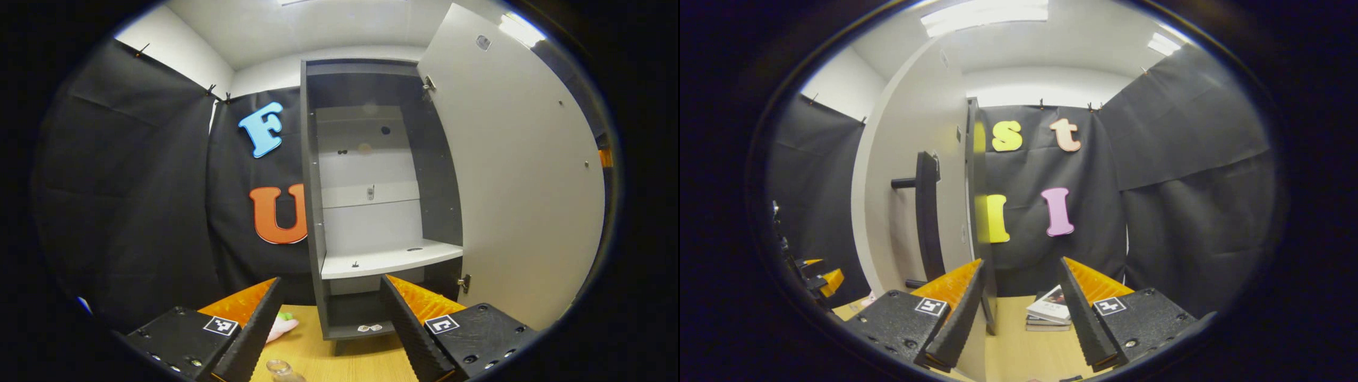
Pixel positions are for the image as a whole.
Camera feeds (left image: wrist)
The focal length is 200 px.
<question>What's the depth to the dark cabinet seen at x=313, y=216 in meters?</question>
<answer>0.361 metres</answer>
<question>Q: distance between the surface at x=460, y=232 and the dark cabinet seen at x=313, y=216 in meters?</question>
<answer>0.355 metres</answer>
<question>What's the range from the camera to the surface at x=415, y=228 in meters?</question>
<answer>0.638 metres</answer>
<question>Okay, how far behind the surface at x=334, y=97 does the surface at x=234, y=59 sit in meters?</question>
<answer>0.706 metres</answer>
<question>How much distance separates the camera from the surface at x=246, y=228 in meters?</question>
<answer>0.785 metres</answer>
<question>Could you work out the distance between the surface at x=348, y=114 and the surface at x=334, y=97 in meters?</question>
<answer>0.100 metres</answer>
